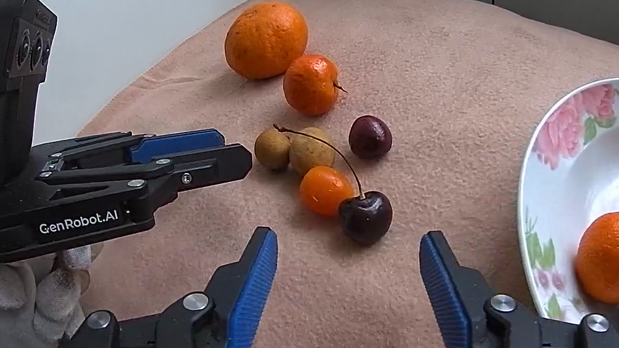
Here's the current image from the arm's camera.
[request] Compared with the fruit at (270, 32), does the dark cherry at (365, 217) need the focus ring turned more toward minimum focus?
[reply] Yes
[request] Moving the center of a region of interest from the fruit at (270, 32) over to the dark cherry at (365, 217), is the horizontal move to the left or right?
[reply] Right
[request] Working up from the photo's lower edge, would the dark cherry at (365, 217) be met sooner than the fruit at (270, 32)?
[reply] Yes
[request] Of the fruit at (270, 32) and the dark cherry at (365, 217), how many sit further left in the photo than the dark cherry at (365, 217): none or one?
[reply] One
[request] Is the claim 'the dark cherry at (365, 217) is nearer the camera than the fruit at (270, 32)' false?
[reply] No
